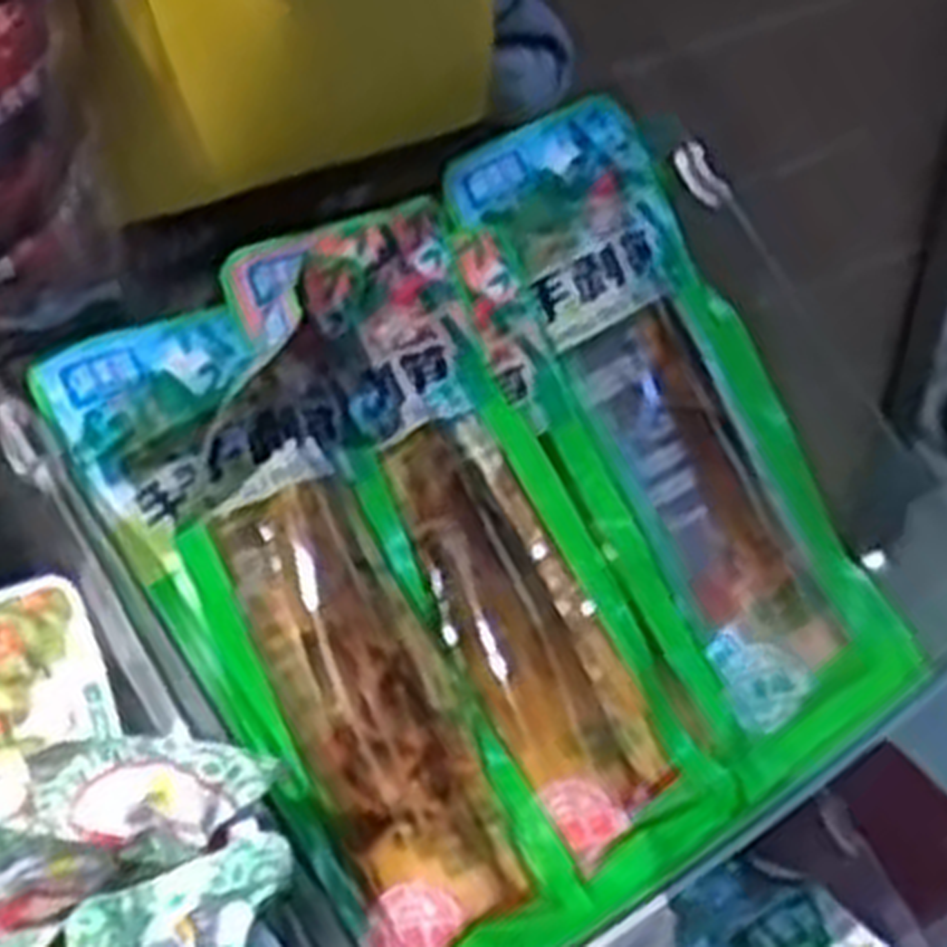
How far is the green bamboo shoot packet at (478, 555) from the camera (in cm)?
60.6
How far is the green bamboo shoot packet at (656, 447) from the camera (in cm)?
67.0
